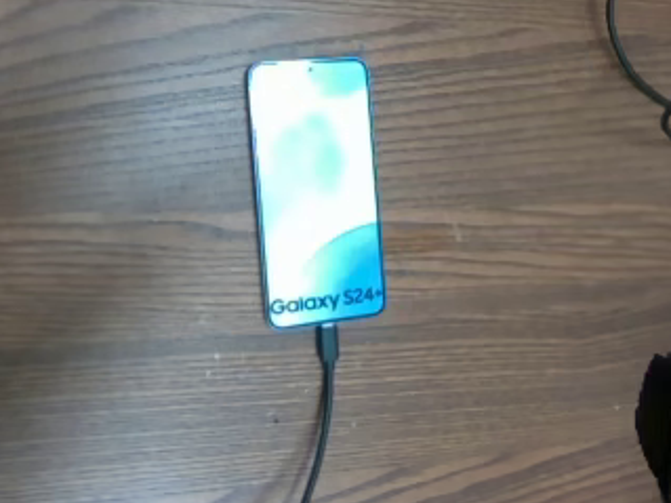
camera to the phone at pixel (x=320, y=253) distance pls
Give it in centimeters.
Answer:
41.1 cm
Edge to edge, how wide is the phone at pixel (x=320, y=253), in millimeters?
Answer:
73 mm
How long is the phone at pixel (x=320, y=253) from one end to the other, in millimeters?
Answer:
156 mm
